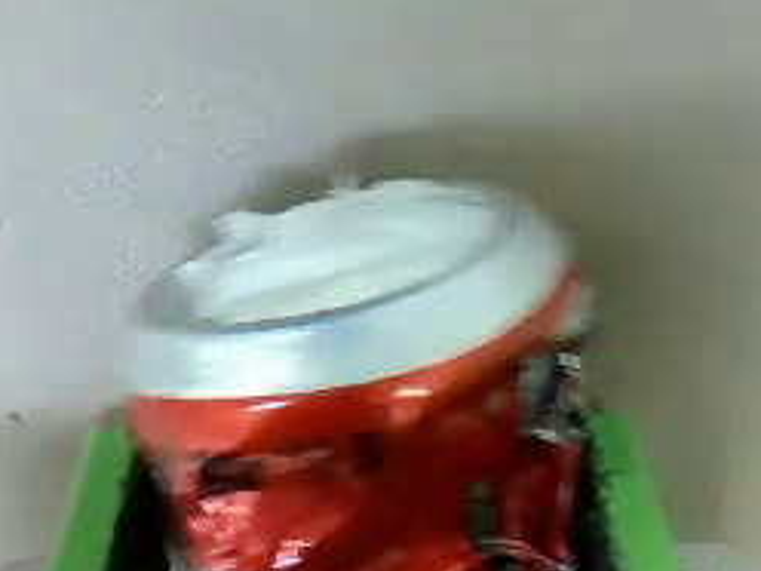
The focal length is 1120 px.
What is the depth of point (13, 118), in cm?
14.9
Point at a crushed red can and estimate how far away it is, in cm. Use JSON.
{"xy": [342, 351], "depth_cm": 11.5}
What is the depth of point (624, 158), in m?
0.15
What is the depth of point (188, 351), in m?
0.12
